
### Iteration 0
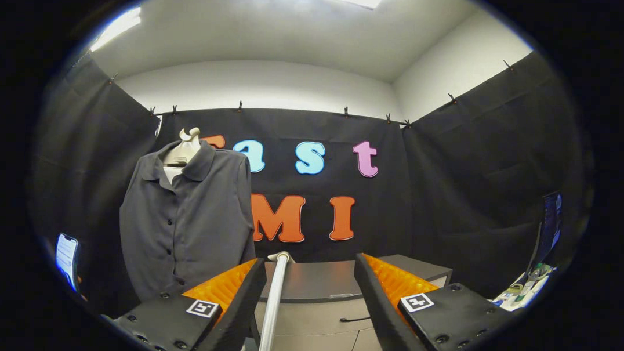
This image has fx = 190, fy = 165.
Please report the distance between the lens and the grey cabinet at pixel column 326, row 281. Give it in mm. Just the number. 461
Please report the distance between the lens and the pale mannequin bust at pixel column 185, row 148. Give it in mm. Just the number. 510
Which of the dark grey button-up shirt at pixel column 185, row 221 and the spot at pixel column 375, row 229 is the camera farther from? spot at pixel column 375, row 229

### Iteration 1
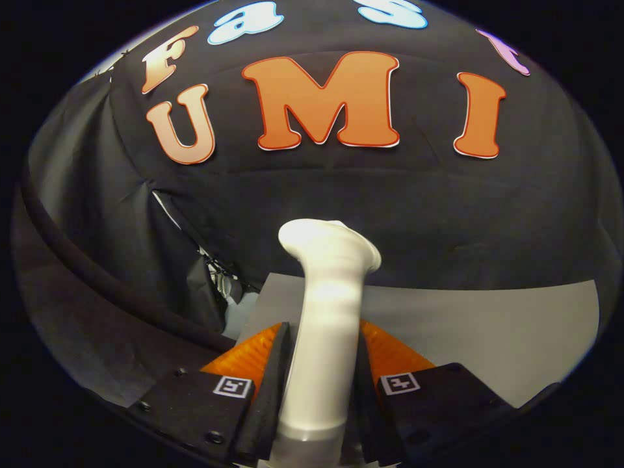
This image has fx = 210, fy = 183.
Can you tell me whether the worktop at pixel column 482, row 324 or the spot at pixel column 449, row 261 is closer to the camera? worktop at pixel column 482, row 324
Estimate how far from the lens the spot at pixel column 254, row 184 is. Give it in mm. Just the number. 680
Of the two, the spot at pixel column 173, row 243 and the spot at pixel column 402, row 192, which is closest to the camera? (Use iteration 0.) spot at pixel column 173, row 243
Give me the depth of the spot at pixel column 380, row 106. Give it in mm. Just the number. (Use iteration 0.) 2155
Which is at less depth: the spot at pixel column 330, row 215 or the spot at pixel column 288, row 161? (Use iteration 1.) spot at pixel column 288, row 161
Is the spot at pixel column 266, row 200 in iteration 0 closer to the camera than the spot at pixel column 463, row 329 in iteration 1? No.
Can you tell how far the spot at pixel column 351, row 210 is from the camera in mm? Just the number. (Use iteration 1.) 680
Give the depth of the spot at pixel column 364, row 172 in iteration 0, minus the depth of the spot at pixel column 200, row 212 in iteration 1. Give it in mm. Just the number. 431
